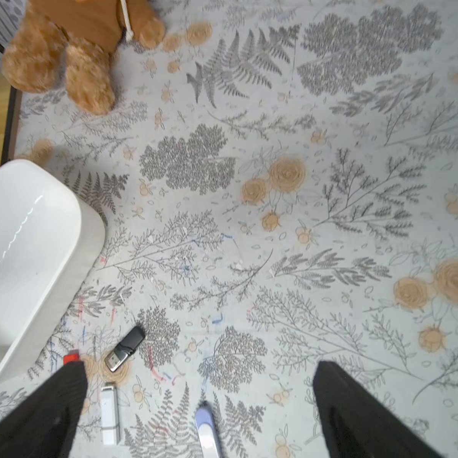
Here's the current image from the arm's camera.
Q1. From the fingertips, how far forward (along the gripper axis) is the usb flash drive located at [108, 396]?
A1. ~0.121 meters

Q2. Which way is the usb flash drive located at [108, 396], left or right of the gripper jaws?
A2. left

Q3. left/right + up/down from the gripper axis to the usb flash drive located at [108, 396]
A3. left 0.107 meters; down 0.206 meters

